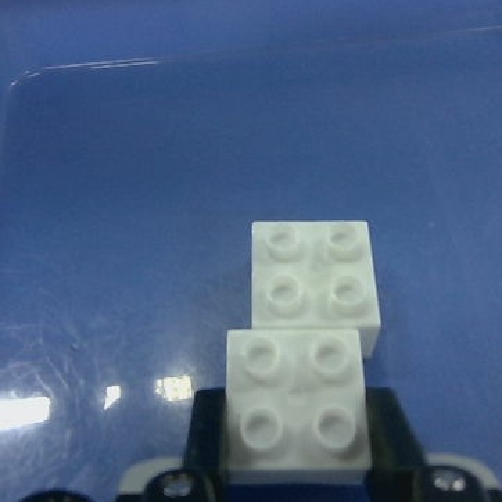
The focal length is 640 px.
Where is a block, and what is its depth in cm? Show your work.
Location: (294, 383)
Endpoints: (298, 330), (298, 481)
Apparent span = 481 - 330 = 151 px
Actual span ≈ 3.2 cm
Depth = focal length * actual span / apparent span = 640 * 3.2 / 151 = 13.6 cm
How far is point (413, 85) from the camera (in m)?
0.238
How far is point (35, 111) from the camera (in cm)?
23.3
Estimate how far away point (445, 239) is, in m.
0.196
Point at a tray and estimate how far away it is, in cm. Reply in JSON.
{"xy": [470, 93], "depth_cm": 23.5}
